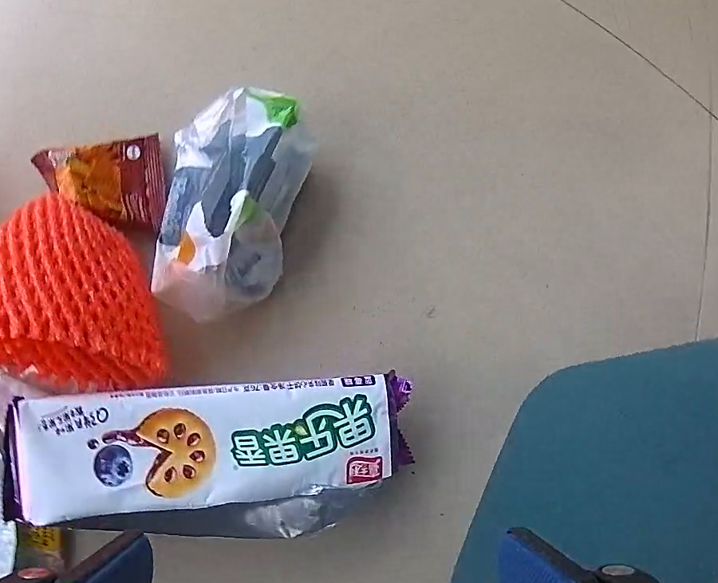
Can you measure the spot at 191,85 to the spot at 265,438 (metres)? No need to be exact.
0.21
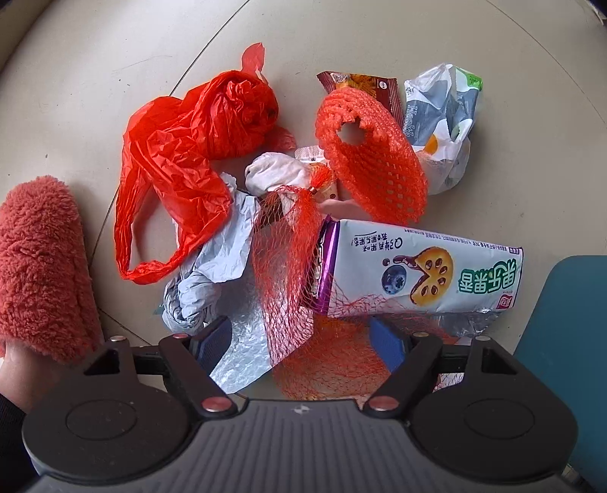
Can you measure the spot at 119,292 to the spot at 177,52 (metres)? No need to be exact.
0.23
